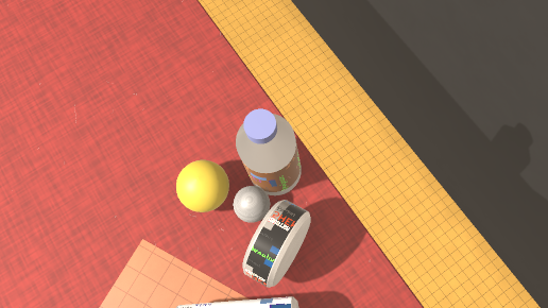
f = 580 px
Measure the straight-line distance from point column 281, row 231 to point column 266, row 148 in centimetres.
8.1 cm
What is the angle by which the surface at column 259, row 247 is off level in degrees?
23 degrees
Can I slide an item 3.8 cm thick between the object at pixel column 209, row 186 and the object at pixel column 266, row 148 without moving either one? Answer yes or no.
No
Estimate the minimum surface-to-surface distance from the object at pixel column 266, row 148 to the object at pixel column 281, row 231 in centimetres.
2.0 cm
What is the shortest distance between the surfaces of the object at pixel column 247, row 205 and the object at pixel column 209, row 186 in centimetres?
0.9 cm
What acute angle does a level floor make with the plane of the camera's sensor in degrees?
20 degrees
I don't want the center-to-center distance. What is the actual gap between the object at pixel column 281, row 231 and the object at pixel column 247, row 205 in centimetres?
1.3 cm
